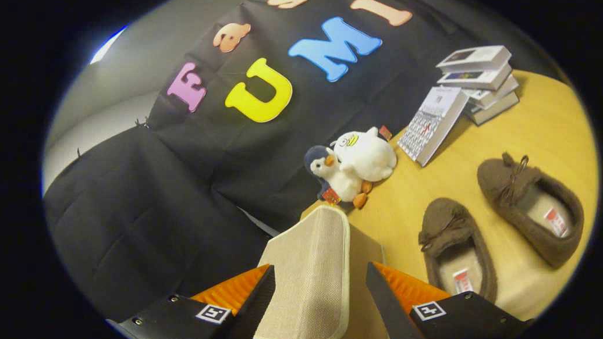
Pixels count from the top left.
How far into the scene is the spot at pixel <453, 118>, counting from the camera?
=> 33.0 centimetres.
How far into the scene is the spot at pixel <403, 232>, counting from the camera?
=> 32.8 centimetres.
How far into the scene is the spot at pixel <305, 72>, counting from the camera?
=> 74.0 centimetres.
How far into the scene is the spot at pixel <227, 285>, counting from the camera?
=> 9.6 centimetres.
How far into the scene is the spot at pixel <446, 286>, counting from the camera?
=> 16.1 centimetres.
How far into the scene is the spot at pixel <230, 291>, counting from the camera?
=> 9.0 centimetres.
